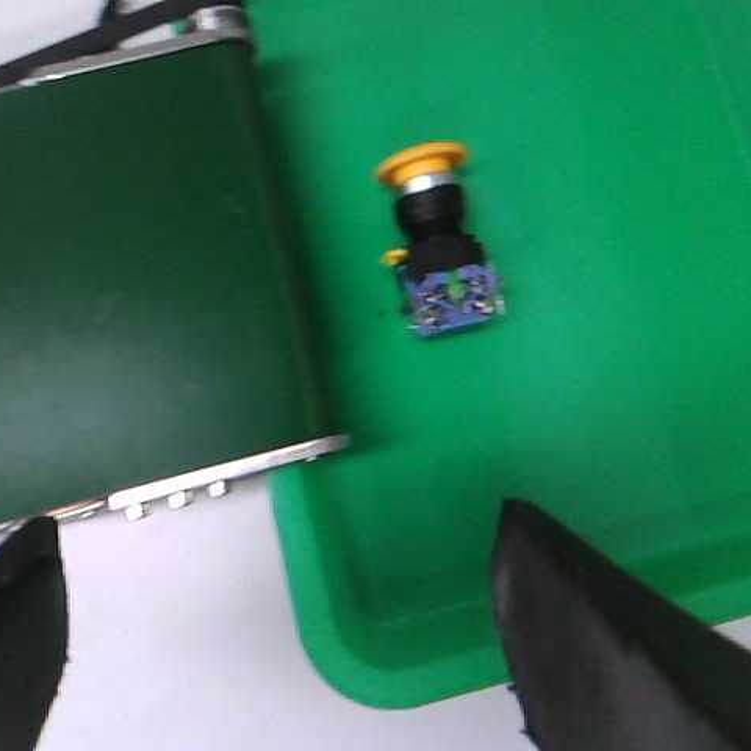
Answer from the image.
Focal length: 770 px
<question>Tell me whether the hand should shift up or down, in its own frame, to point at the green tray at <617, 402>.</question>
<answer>down</answer>
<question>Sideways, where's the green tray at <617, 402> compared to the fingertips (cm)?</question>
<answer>14 cm to the right</answer>
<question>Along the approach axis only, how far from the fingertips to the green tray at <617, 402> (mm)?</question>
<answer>199 mm</answer>
